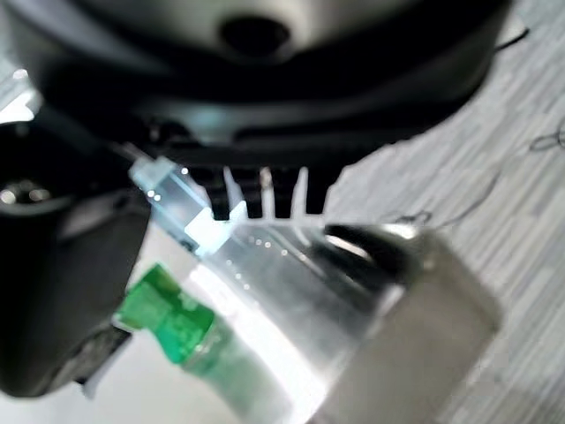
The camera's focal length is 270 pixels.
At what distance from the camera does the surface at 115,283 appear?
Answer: 0.081 m
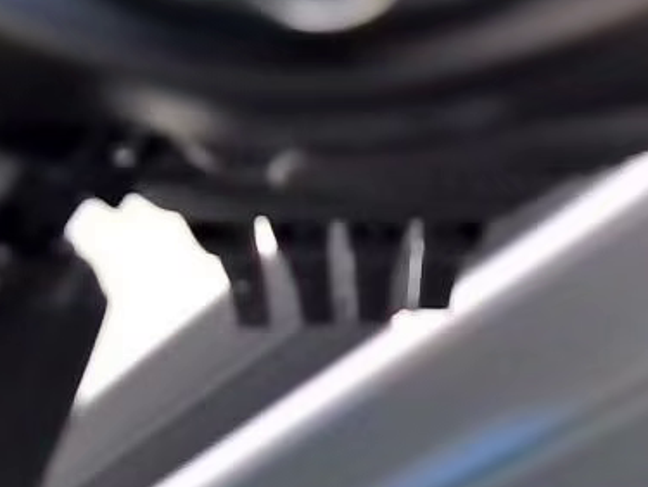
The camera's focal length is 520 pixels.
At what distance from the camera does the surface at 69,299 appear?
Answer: 0.064 m
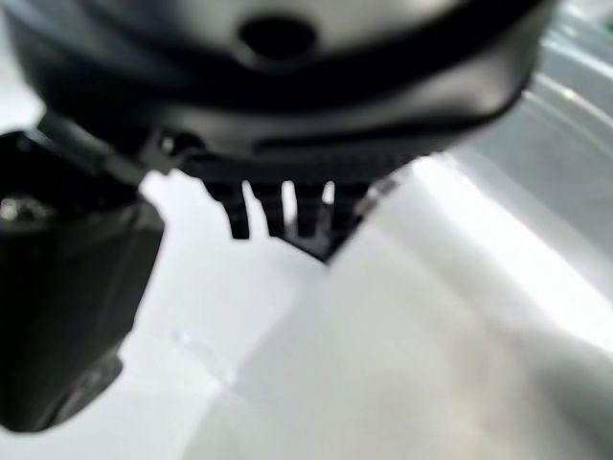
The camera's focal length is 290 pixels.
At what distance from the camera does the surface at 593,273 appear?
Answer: 0.174 m
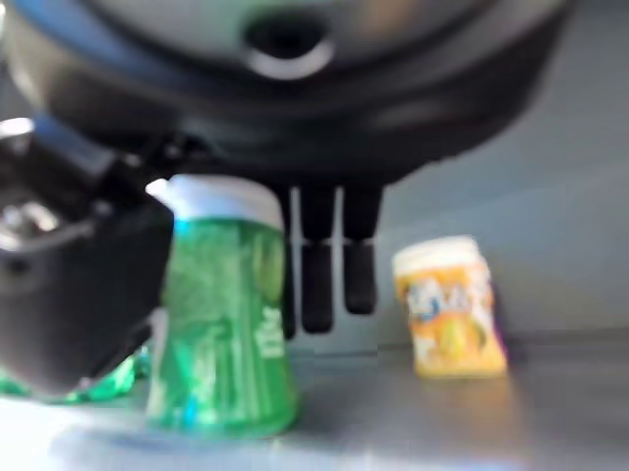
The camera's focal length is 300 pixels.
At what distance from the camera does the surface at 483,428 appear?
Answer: 0.109 m
